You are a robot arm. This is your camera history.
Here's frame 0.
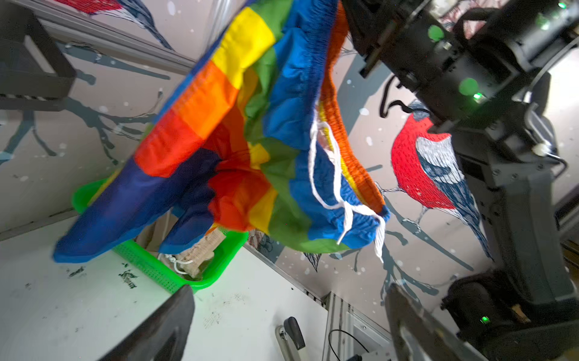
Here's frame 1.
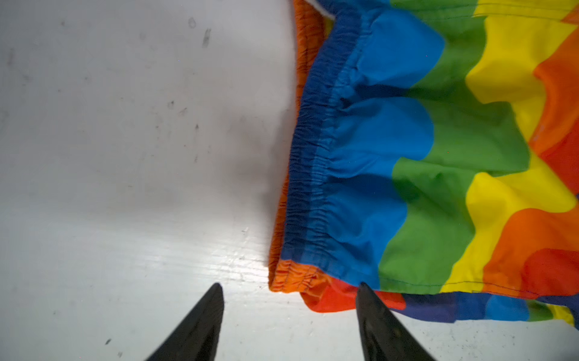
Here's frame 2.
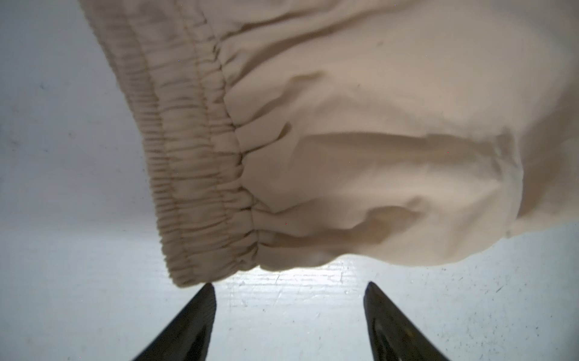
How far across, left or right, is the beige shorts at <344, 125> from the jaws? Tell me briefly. Maybe 3.9 centimetres to the right.
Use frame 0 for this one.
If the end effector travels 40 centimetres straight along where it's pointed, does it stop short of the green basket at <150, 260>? No.
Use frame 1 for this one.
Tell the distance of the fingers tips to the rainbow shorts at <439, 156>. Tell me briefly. I estimate 13.2 centimetres.
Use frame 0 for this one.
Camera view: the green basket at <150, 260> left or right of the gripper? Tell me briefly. For the green basket at <150, 260>, it's left.
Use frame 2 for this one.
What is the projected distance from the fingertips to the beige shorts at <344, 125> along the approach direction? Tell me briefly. That'd be 7.5 centimetres.
